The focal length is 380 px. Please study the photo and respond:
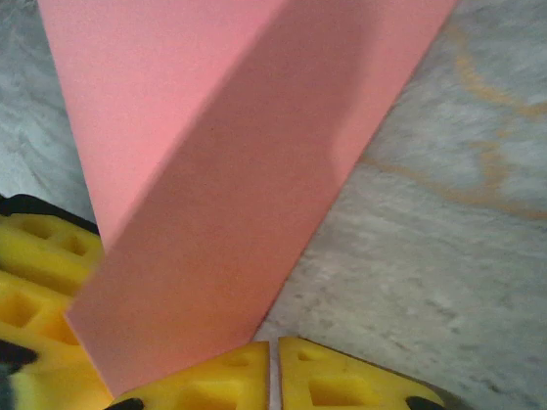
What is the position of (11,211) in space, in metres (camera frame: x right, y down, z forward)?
(-0.081, 0.002, 0.116)

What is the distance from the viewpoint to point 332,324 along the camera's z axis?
8.4 cm

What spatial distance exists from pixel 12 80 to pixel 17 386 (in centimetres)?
15.8

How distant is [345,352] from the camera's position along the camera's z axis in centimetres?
8.3

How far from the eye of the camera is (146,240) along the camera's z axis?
0.200 feet

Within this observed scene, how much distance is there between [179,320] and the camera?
0.075 m

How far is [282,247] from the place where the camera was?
7.9cm

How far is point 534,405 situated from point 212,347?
0.204 feet

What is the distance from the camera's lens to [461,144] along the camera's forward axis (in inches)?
2.37

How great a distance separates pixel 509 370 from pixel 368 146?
0.145ft

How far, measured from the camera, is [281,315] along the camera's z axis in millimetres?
93

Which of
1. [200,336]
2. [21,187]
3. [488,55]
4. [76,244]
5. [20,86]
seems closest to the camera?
[488,55]

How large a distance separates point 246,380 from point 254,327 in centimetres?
2.5

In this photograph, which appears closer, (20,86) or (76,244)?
(76,244)

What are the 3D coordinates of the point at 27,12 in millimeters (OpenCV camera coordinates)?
(-98, -77, 151)

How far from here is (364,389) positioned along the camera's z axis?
6.8cm

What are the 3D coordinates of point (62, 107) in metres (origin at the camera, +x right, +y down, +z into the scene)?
(-0.083, -0.038, 0.148)

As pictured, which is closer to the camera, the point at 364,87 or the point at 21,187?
the point at 364,87

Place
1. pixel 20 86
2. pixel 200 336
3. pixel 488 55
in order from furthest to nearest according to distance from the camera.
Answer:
1. pixel 20 86
2. pixel 200 336
3. pixel 488 55

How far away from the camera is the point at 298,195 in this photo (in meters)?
0.072

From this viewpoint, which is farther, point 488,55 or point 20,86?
point 20,86

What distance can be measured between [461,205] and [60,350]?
0.084 metres
